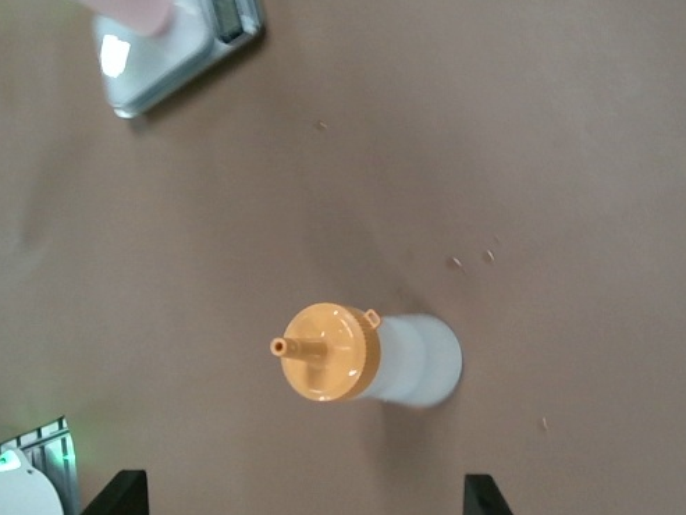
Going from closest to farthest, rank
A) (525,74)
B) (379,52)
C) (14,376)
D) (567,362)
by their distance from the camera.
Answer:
1. (567,362)
2. (525,74)
3. (379,52)
4. (14,376)

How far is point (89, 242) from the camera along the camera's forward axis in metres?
0.638

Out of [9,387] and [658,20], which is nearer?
[658,20]

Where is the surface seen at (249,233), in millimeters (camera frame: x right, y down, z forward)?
(-91, -23, 529)

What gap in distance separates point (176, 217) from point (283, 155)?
14.3cm

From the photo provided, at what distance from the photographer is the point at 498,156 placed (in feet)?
1.407

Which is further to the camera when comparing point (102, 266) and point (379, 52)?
point (102, 266)

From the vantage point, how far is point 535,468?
37.0 centimetres

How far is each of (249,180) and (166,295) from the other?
0.496 feet

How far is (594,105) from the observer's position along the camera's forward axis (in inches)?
15.84

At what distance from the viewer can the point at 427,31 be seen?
1.579 feet

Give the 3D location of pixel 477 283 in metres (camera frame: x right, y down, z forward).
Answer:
(0.105, 0.020, 0.416)

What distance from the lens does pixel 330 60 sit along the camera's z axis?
1.721ft

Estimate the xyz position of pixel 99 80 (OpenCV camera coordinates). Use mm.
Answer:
(-306, -222, 687)

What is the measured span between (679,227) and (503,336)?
13.9 centimetres

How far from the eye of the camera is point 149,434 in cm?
53.9

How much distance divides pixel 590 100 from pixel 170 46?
0.420 m

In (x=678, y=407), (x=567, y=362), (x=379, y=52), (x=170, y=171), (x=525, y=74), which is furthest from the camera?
(x=170, y=171)

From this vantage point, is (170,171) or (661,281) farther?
(170,171)

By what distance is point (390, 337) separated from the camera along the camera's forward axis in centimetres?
31.7

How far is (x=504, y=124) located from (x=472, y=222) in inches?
3.21

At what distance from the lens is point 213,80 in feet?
1.945

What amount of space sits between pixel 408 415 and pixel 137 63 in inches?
18.58
